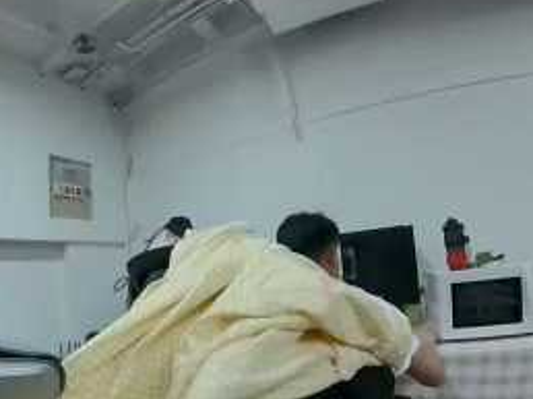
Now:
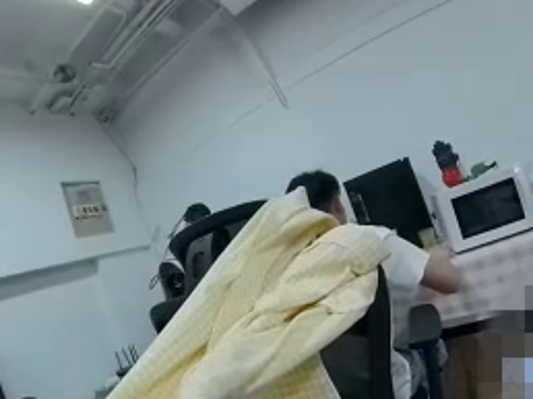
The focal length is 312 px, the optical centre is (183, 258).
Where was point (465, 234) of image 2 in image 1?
[456, 323]
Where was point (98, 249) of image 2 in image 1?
[70, 233]
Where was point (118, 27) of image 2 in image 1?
[154, 13]
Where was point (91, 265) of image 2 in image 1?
[59, 249]
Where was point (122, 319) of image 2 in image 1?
[75, 313]
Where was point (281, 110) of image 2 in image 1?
[295, 143]
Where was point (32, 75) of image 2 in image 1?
[51, 36]
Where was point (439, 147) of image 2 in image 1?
[450, 225]
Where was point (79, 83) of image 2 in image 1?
[97, 59]
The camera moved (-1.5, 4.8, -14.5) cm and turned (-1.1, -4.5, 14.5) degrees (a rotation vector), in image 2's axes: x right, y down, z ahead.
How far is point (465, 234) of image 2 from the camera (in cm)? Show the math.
In image 1: (456, 323)
Lens distortion: too large to triangulate
Estimated depth: about 95.0 cm
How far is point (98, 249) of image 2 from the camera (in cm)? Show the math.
In image 1: (70, 233)
Lens distortion: small
Corrected for the turn = (70, 233) rotated by (1.1, 4.5, -14.5) degrees = (93, 253)
Disparity in x = 93 - 98 = -5 px, too small to triangulate
Estimated depth: about 286.4 cm
